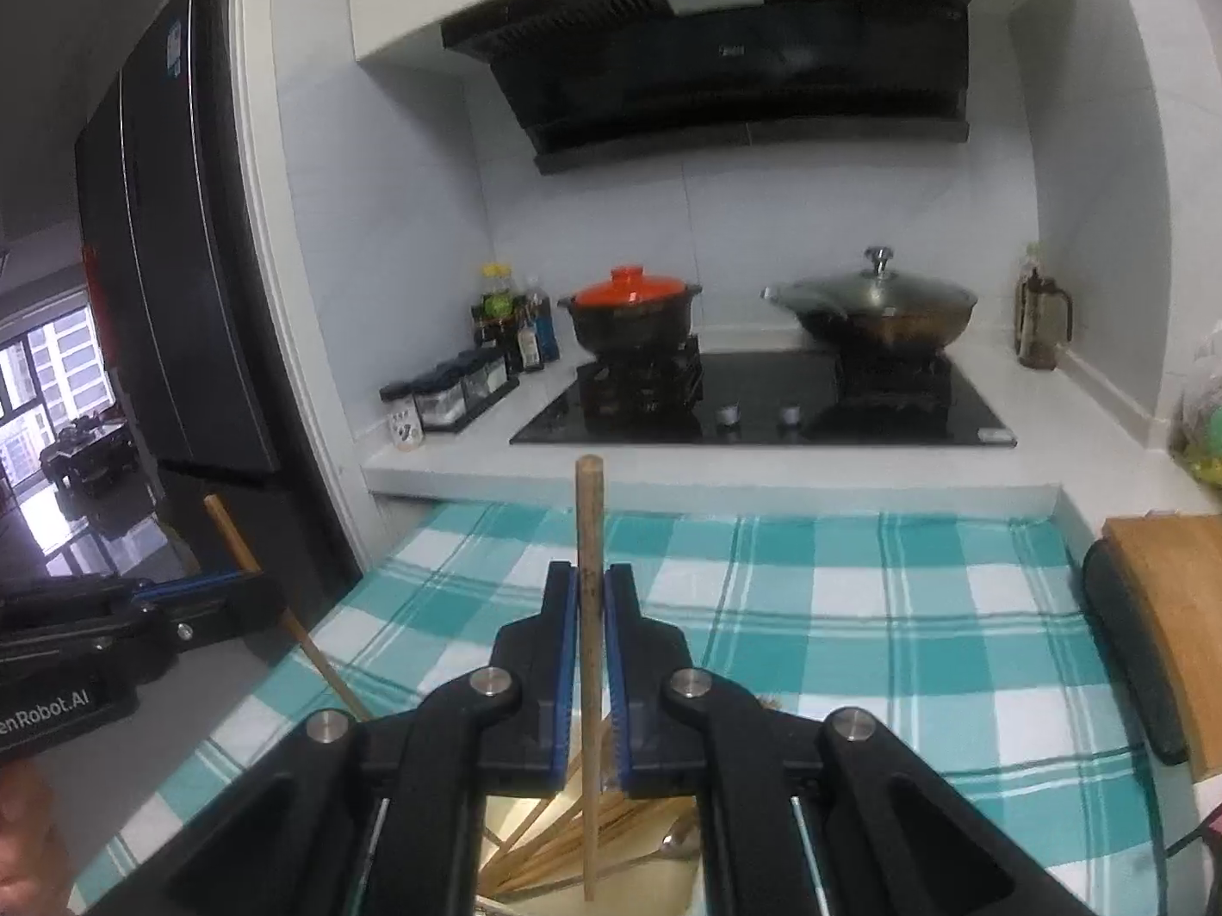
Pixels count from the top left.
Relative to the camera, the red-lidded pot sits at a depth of 81.5 cm.
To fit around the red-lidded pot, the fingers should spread 19.8 cm.
